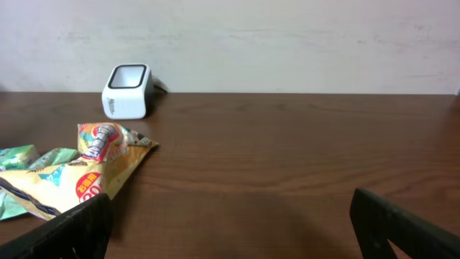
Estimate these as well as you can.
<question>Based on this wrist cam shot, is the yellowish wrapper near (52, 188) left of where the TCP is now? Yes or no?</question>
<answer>Yes</answer>
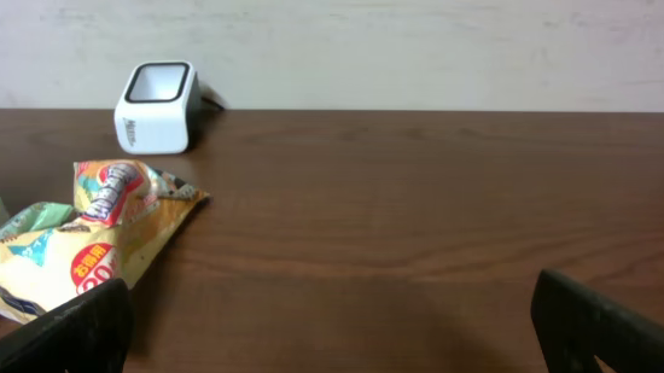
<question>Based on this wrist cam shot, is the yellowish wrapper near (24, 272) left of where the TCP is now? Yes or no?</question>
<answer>Yes</answer>
